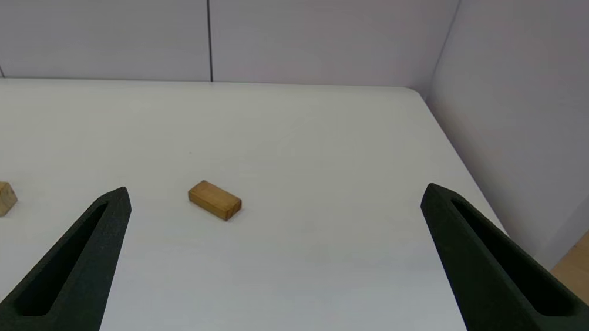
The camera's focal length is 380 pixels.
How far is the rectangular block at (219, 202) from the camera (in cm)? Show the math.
True size ~ 6.2 cm
Opposite edges: (191, 188), (237, 212)
Size in pixels = sqrt((237 - 191)**2 + (212 - 188)**2) = 52 px
Distance from the camera = focal length * true size / size in pixels = 380 * 6.2 / 52 = 45.3 cm
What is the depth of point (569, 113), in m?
0.369
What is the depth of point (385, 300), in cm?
35.2
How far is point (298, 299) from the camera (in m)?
0.353
